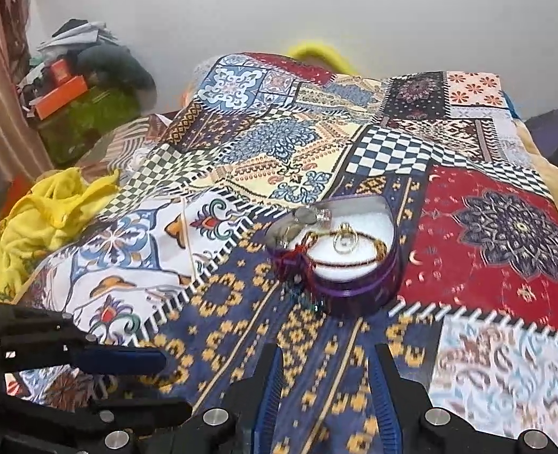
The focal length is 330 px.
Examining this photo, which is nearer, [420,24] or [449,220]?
[449,220]

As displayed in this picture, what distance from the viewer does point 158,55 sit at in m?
1.528

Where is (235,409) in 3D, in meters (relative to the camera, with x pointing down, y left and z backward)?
(0.048, 0.013, -0.079)

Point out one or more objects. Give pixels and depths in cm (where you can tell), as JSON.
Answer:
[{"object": "dark-and-gold chain", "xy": [375, 247]}, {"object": "quilt", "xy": [509, 246], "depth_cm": 20.9}]

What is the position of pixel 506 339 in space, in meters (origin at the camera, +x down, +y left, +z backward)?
(0.062, -0.131, -0.150)

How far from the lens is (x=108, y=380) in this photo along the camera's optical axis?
0.182 meters

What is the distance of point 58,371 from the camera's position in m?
0.189

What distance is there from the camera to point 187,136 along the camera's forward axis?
2.015ft

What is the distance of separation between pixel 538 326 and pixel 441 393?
0.082m

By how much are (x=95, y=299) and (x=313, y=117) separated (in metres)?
0.359

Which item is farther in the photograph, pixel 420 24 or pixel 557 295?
pixel 420 24

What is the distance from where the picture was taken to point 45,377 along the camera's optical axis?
0.621 feet

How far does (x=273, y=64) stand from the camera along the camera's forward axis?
0.723 metres

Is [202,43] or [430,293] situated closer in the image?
[430,293]

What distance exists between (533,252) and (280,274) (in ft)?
0.653

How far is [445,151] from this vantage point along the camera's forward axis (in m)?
0.376

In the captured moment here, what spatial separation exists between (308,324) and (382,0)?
1.387m

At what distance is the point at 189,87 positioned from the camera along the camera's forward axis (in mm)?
798
